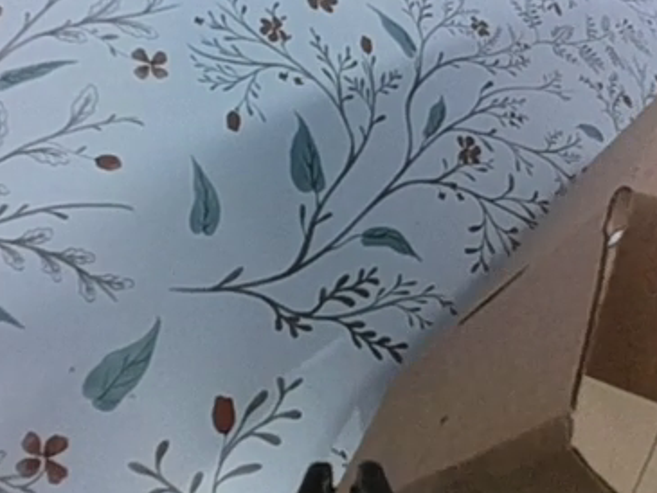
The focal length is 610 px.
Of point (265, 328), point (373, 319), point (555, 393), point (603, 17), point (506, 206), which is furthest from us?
point (603, 17)

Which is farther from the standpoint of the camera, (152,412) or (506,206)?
(506,206)

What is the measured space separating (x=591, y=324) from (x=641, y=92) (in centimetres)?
38.4

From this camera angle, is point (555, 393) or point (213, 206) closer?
point (555, 393)

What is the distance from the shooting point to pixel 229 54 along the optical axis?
0.726ft

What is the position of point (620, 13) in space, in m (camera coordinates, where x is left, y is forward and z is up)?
(-0.240, 0.437, 0.186)

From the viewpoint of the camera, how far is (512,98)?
0.307 metres

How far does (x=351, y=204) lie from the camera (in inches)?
8.98

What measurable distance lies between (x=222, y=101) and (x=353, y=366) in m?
0.103

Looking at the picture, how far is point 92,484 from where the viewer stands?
0.497 ft

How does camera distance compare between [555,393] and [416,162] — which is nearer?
[555,393]

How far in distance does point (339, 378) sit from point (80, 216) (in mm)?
97

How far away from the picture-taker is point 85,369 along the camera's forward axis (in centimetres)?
16.1

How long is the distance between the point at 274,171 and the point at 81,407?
0.104 m

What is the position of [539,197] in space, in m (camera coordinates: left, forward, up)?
(-0.104, 0.290, 0.023)

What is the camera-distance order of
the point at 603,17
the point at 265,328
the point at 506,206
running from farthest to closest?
the point at 603,17 > the point at 506,206 > the point at 265,328

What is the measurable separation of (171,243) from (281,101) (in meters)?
0.074

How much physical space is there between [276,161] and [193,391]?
87 mm

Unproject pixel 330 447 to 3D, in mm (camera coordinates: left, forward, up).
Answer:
(0, 192, -65)

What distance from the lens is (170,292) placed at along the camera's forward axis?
18.2 centimetres

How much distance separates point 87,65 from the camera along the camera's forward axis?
0.189m

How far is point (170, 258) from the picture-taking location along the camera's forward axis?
185mm

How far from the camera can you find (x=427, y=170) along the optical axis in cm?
25.5
